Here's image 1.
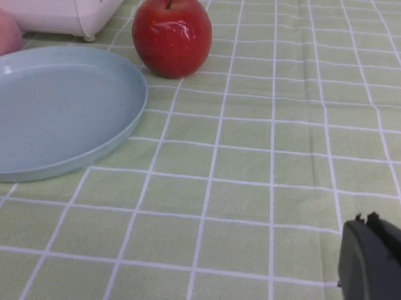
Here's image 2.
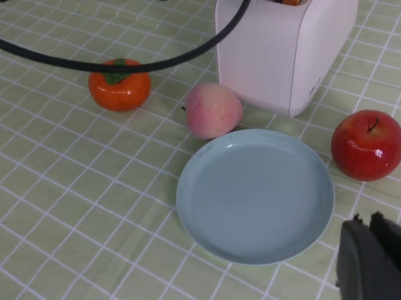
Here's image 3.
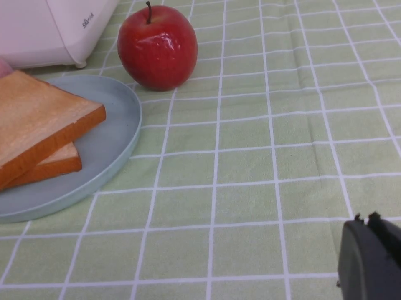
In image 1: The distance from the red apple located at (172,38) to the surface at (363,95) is 19.4 cm.
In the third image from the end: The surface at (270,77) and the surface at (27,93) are 24.3 cm apart.
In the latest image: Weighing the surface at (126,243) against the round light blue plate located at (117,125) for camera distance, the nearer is the surface at (126,243).
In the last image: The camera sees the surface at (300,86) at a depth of 36.6 cm.
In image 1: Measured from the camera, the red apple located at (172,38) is 35.4 cm away.
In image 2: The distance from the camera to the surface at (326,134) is 50.6 cm.
